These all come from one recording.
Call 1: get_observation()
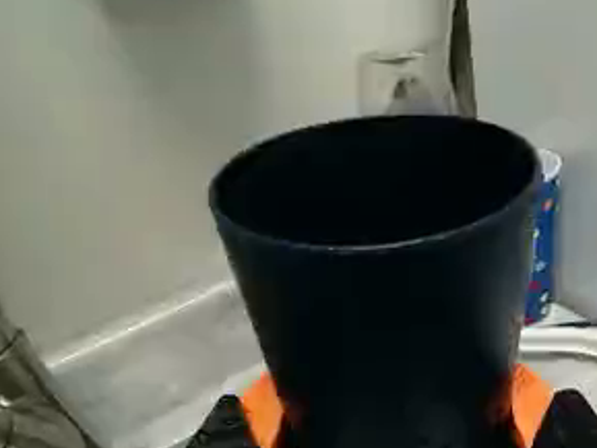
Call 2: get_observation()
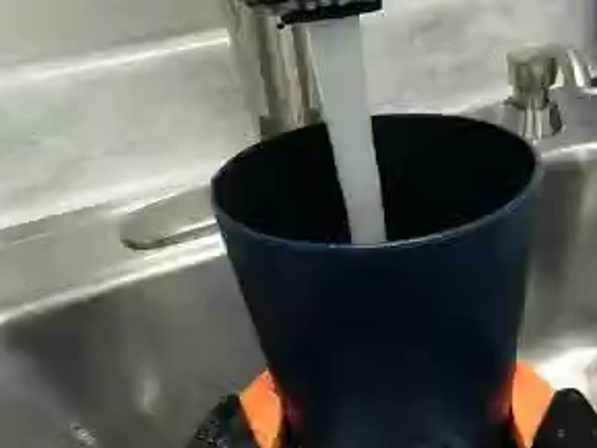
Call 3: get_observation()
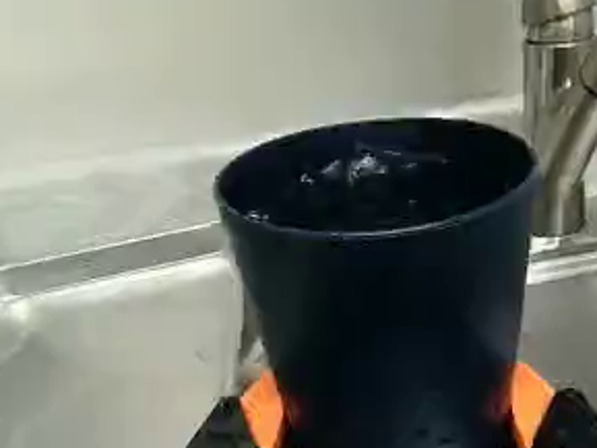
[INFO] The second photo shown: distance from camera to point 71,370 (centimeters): 34
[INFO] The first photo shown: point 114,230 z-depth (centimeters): 42
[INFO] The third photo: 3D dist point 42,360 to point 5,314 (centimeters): 7
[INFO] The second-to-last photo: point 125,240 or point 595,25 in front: point 125,240
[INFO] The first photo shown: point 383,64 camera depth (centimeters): 43
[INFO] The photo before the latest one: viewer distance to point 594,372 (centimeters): 39
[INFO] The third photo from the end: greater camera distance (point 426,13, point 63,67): point 426,13
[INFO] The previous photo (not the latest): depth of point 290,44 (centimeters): 28
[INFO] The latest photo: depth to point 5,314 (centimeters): 46
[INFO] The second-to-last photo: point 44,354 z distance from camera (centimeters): 33
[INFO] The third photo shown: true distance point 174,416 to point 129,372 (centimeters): 6
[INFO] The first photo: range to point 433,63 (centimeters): 46
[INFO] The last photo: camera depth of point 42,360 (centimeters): 42
